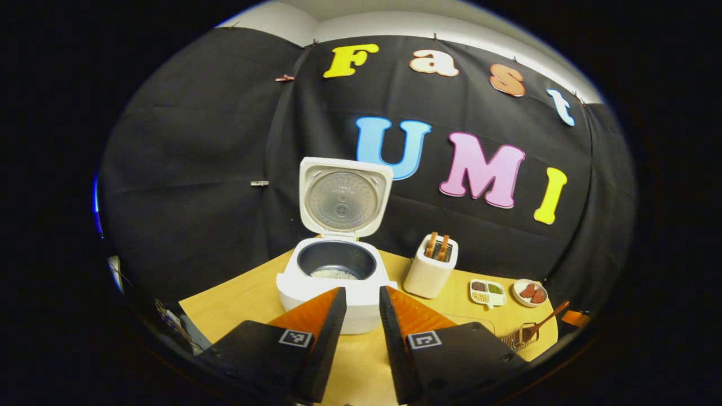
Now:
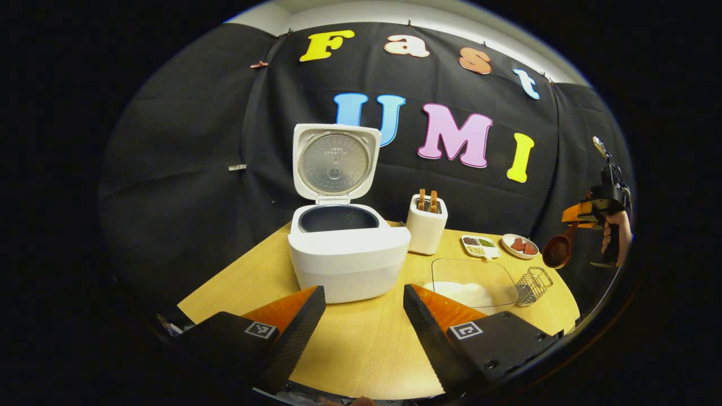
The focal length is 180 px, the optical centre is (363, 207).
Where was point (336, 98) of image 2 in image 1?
[358, 122]
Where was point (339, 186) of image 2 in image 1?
[346, 224]
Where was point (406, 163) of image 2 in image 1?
[426, 198]
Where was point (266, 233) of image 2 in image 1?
[280, 250]
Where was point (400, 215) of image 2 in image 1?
[411, 253]
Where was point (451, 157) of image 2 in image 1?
[475, 195]
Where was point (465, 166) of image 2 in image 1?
[490, 205]
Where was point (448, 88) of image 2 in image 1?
[478, 114]
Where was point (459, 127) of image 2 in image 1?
[487, 161]
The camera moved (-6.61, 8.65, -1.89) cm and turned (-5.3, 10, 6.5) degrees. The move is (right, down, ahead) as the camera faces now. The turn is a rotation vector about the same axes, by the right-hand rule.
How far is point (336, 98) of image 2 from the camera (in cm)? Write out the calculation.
Same point in image 1: (358, 122)
Lens distortion: too large to triangulate
Estimated depth: about 69.5 cm
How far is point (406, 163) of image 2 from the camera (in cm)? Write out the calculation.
Same point in image 1: (426, 198)
Lens distortion: too large to triangulate
Estimated depth: about 76.7 cm
